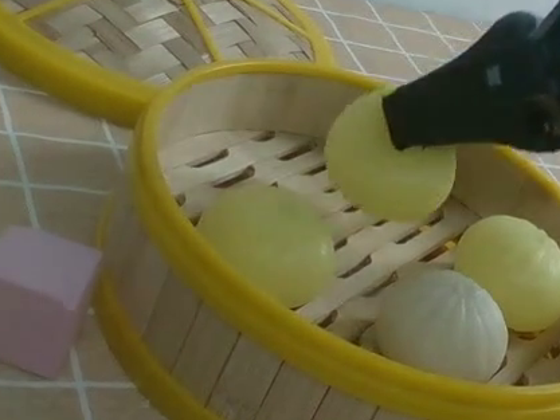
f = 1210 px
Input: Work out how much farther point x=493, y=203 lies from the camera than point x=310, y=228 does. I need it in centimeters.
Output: 11.3
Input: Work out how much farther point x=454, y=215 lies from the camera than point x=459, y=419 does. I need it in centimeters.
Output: 17.4
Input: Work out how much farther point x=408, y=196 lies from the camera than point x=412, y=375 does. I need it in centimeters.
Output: 11.4
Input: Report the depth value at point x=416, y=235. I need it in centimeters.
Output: 56.0
